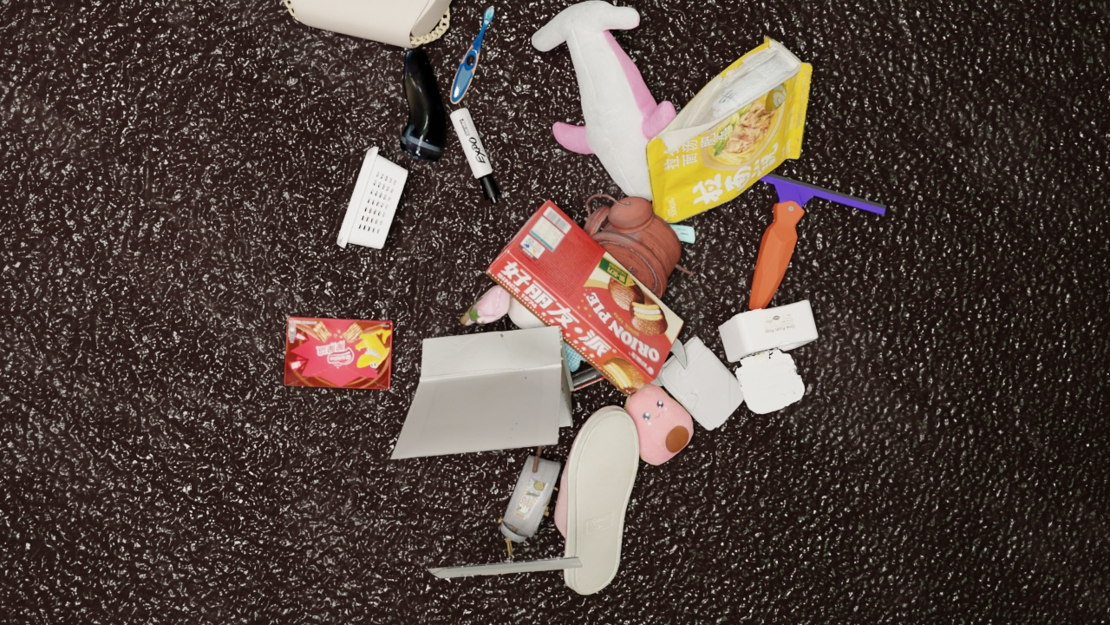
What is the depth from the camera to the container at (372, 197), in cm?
99.8
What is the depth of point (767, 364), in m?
1.02
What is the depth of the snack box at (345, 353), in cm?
103.1
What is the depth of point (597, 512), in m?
1.04
